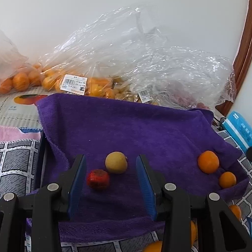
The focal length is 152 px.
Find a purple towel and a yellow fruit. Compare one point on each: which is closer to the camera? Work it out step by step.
Purple towel: pixel (138, 126), depth ≈ 27.7 cm
Yellow fruit: pixel (116, 162), depth ≈ 17.0 cm
Depths: 17.0 < 27.7
Closer: yellow fruit
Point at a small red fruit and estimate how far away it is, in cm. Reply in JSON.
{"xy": [98, 179], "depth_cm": 14.8}
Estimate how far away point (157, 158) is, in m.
0.22
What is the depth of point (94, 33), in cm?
28.3
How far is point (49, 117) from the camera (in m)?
0.19
